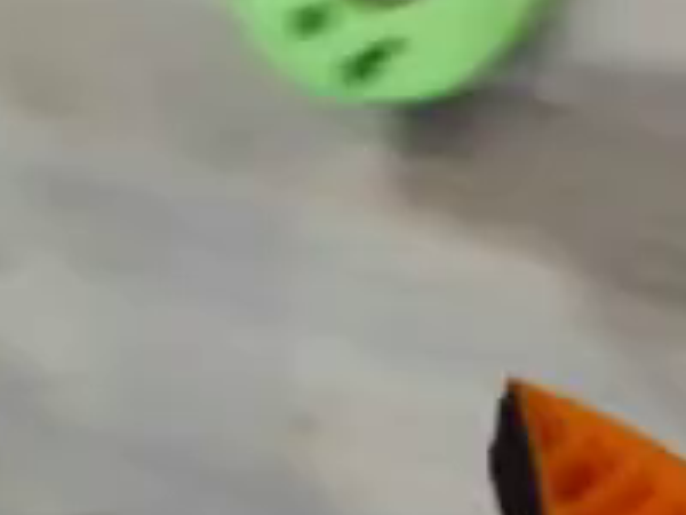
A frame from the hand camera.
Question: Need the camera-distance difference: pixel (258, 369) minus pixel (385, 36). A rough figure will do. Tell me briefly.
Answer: By about 7 cm.

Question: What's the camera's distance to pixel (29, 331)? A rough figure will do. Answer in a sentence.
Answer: That's 43 cm.

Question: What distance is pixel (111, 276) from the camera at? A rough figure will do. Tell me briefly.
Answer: 41 cm, roughly.

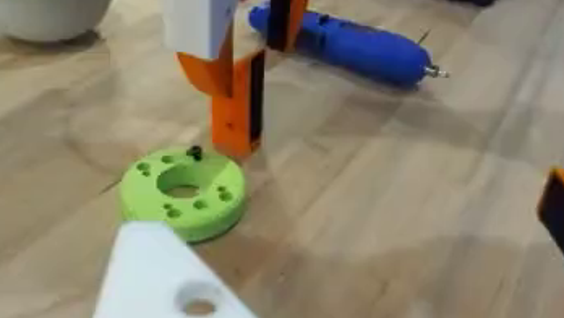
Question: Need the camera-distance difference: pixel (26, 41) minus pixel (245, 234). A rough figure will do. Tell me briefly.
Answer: By about 22 cm.

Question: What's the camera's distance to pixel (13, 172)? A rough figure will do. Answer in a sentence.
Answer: That's 45 cm.

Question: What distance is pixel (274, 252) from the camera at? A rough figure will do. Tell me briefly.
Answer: 40 cm, roughly.

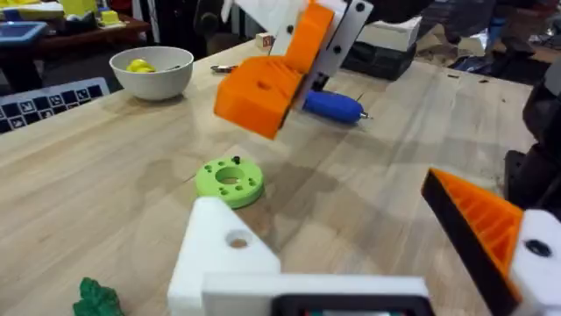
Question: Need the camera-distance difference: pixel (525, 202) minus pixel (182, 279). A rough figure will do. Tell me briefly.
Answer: By about 29 cm.

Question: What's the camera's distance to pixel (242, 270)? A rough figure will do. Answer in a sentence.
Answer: That's 12 cm.

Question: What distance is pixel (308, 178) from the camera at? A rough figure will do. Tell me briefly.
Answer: 45 cm, roughly.

